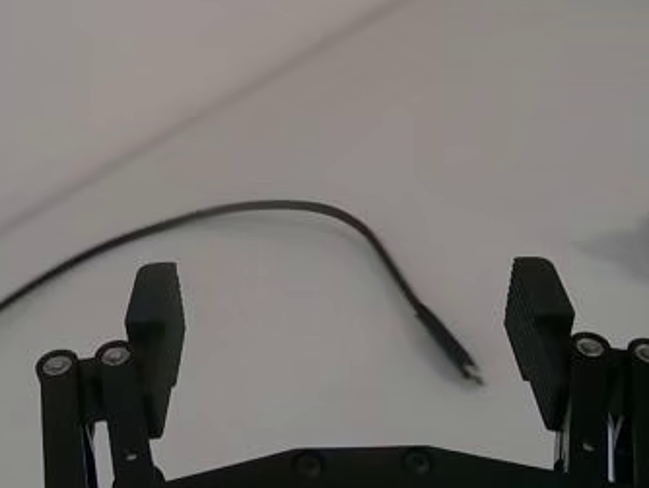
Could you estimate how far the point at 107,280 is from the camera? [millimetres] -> 359mm
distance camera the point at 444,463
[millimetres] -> 111mm
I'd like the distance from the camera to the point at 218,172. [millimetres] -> 418mm
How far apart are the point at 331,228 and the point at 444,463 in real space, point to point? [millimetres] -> 261mm
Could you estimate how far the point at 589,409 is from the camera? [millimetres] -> 133mm
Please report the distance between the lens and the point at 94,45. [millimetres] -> 390mm
